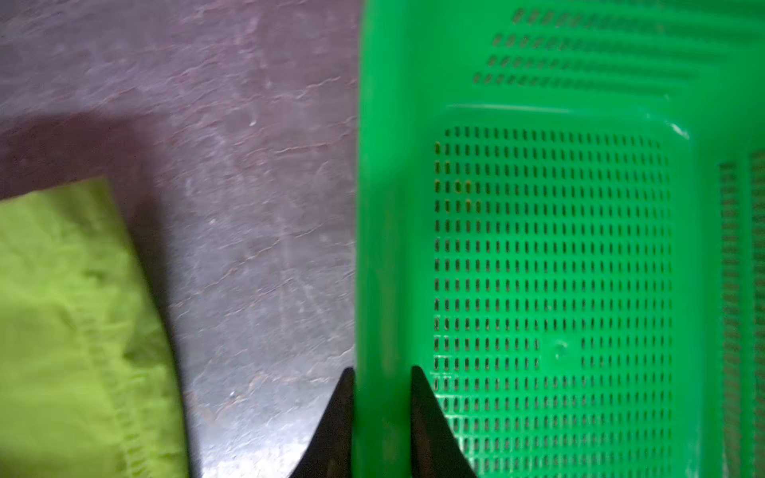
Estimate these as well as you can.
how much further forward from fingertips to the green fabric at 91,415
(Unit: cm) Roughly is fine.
The along-axis distance from the fingertips to the green fabric at 91,415 works out to 2 centimeters.
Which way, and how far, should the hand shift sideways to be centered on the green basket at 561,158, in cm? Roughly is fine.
With respect to the gripper tips, the lateral displacement of the green basket at 561,158 is 12 centimeters right.
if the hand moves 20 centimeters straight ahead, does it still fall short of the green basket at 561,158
No
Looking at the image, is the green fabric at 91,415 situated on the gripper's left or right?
For alignment with the green fabric at 91,415, the direction of travel is left.
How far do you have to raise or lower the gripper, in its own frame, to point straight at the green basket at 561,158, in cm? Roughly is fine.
The up/down offset of the green basket at 561,158 from the tool axis, in the end effector's frame, is 5 centimeters up.
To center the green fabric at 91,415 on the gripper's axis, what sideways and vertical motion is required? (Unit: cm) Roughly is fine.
The in-plane displacement from the gripper axis to the green fabric at 91,415 amounts to 14 centimeters left and 5 centimeters down.
